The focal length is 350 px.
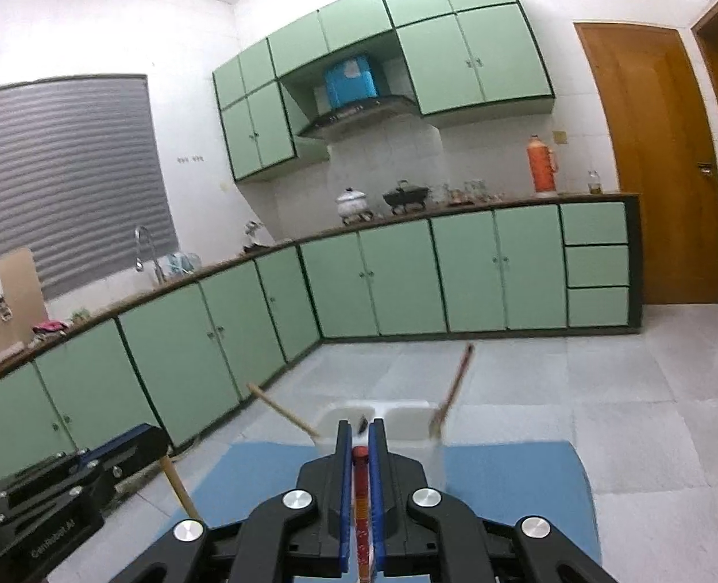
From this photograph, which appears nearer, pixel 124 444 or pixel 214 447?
pixel 124 444

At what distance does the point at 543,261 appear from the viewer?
1.731 m

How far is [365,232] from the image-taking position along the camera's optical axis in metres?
2.172

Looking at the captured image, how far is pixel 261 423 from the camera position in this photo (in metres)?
1.627

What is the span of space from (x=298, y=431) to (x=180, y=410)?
595 millimetres

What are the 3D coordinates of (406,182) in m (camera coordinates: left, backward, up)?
(-0.303, -2.206, 0.713)

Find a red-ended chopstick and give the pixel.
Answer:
[362,533]

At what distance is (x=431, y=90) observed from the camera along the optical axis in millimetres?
1799

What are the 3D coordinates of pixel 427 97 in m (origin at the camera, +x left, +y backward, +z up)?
(-0.390, -1.827, 1.150)

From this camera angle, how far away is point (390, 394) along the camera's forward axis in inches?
64.81

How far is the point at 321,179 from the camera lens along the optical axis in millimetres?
2803

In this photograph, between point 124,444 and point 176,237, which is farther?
point 176,237

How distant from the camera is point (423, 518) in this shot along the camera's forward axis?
0.067 m

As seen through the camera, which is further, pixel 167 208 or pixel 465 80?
pixel 167 208

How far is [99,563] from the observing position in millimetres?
730

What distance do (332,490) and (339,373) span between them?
1.998 metres

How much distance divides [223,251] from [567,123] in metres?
2.593

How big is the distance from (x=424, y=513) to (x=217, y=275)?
188.7 centimetres
